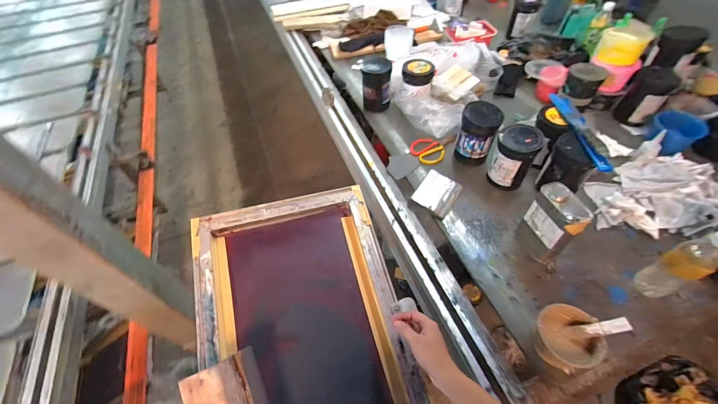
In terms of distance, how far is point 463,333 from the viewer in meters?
0.648

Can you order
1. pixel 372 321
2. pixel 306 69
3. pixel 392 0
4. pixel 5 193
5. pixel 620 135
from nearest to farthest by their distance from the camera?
pixel 5 193
pixel 372 321
pixel 620 135
pixel 306 69
pixel 392 0

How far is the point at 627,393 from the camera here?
3.086ft

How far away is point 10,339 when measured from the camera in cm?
70.0

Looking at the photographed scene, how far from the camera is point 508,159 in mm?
818

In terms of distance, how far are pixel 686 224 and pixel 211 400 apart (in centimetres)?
110.9

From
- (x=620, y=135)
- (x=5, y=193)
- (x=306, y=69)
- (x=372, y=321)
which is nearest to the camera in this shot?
(x=5, y=193)

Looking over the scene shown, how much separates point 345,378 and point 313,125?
1.767 m

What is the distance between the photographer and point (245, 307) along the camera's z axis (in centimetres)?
64.4

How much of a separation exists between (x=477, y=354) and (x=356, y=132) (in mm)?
734

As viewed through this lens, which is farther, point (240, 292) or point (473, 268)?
point (473, 268)

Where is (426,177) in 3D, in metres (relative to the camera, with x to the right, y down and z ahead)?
(0.205, -0.075, 0.951)

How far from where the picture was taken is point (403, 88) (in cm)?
108.3

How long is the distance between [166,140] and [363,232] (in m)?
2.055

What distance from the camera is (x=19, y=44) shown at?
5.306 ft

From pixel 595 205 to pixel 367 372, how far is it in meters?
0.744

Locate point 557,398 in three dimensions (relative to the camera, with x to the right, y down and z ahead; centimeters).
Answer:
(39.7, 39.3, 62.9)

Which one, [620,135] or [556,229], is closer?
[556,229]

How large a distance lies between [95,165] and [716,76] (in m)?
2.043

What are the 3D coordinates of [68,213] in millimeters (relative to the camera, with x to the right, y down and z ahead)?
(-515, 21, 557)

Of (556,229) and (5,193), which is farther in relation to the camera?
(556,229)

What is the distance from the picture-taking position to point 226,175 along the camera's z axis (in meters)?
2.020

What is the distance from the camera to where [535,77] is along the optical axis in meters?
1.139
